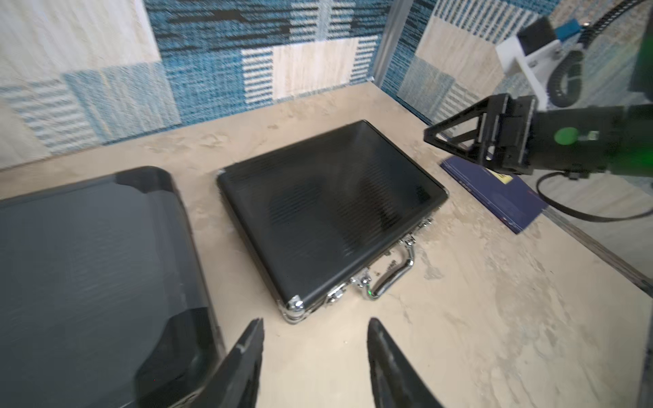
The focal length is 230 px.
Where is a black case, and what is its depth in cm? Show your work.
Pixel: (327, 199)
Edges: (314, 136), (367, 291)
Size in the image = sqrt((367 - 314)**2 + (291 - 136)**2) = 164 px
Physical size ~ 23.8 cm
Depth = focal length * physical size / size in the image = 230 * 23.8 / 164 = 33.4 cm
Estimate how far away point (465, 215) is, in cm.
42.4
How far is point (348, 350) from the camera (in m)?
0.266
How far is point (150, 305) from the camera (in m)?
0.176
